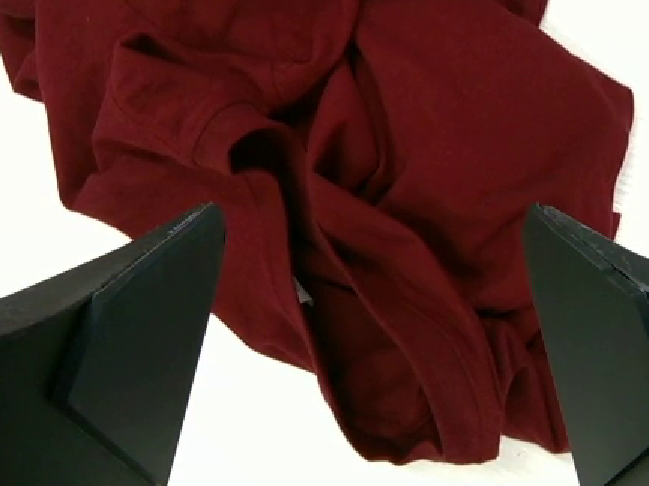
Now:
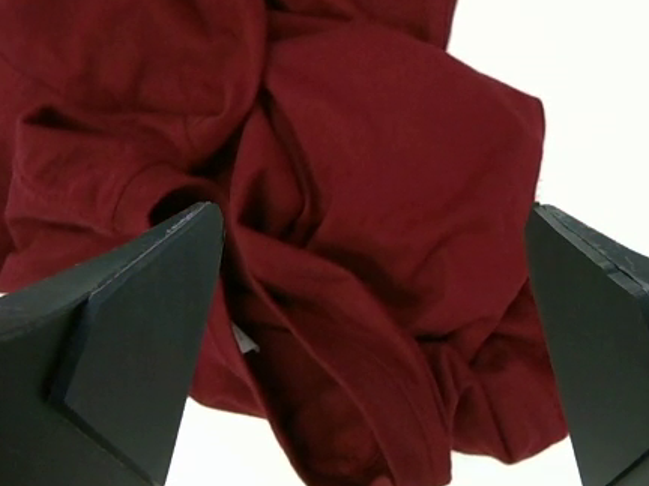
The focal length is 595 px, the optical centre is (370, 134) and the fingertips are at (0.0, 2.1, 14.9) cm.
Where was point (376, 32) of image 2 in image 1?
[470, 0]
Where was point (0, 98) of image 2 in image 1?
[100, 23]
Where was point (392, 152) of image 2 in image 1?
[474, 121]
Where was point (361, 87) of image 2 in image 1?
[450, 53]
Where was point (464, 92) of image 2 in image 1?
[554, 70]
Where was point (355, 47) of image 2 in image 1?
[448, 12]
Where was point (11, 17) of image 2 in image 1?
out of view
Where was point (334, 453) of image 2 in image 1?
[377, 414]
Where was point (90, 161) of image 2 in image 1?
[180, 91]
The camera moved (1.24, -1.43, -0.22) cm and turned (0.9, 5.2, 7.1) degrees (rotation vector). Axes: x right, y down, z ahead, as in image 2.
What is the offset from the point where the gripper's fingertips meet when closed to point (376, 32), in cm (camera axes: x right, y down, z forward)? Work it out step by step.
In image 1: (470, 0)
Lens distortion: small
Corrected for the turn = (470, 0) rotated by (-0.9, -5.2, -7.1) degrees = (399, 3)
Parallax in y = 3 − 32 = -29 px
Pixels from centre = 3 − 134 = -131 px
Depth = (focal length × move down − pixels from centre × move ahead) ÷ parallax = (595 × (-1.43) − (-131) × (-0.22)) ÷ (-29) = (-850.85 − 28.82) ÷ (-29) = -879.67 ÷ (-29) = 30.3 cm
Right of the camera = (x − centre x) × depth ÷ focal length = (376 − 370) × 30.3 ÷ 595 = 0.3 cm
Down from the camera = (y − centre y) × depth ÷ focal length = (32 − 134) × 30.3 ÷ 595 = -5.2 cm
From the fingertips = (right, down, depth) − fingertips = (0.3, -5.2, 30.3) − (0.0, 2.1, 14.9) = (0.3, -7.3, 15.4) cm
Between the fingers? no
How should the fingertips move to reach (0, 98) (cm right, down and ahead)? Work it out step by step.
In image 1: (100, 23)
Lens distortion: small
Corrected for the turn = (100, 23) rotated by (-0.9, -5.2, -7.1) degrees = (21, 67)
Parallax in y = 67 − 98 = -31 px
Pixels from centre = 67 − 134 = -67 px
Depth = (focal length × move down − pixels from centre × move ahead) ÷ parallax = (595 × (-1.43) − (-67) × (-0.22)) ÷ (-31) = (-850.85 − 14.74) ÷ (-31) = -865.59 ÷ (-31) = 27.9 cm
Right of the camera ≈ -17.6 cm
Down from the camera ≈ -1.7 cm
From the fingertips = (right, down, depth) − fingertips = (-17.6, -1.7, 27.9) − (0.0, 2.1, 14.9) = (-17.6, -3.8, 13.0) cm
Between the fingers? no
